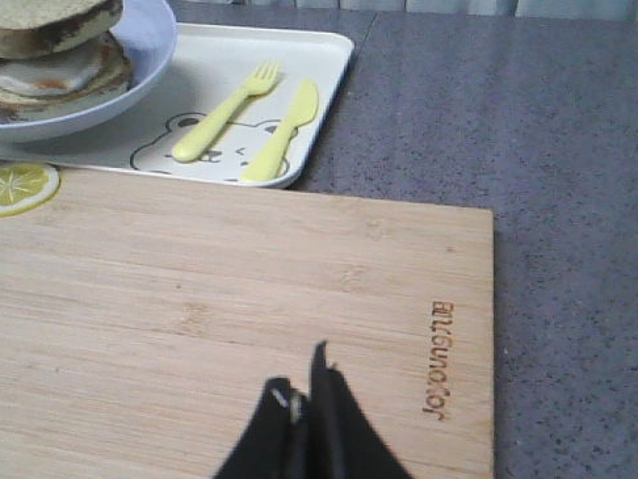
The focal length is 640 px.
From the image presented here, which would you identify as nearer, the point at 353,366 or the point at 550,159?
the point at 353,366

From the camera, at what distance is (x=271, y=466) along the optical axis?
0.082m

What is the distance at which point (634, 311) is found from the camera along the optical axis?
34.0cm

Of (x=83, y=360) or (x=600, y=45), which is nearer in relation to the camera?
(x=83, y=360)

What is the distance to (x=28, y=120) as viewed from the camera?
432mm

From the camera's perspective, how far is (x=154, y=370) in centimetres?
28.7

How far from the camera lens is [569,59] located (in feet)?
1.932

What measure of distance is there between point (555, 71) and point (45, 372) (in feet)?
1.564

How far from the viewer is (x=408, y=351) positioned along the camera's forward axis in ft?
0.970

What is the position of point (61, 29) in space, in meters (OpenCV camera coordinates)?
(-0.161, -0.131, 0.402)

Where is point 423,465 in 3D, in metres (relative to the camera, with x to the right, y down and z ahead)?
(0.040, 0.087, 0.251)

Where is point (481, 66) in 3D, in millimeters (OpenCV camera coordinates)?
(143, -153, 581)

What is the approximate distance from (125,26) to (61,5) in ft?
0.345

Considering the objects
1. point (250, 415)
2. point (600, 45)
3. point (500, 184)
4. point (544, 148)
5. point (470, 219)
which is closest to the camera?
point (250, 415)

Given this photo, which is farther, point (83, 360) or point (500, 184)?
point (500, 184)

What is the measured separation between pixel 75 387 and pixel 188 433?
5.8 cm

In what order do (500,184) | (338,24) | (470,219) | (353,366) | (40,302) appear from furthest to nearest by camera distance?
(338,24), (500,184), (470,219), (40,302), (353,366)

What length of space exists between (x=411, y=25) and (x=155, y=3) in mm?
270

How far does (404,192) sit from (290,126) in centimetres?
11.0

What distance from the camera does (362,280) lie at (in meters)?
0.334

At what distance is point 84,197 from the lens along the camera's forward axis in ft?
1.299

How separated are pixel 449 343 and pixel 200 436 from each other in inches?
4.71

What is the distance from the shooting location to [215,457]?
0.831 ft
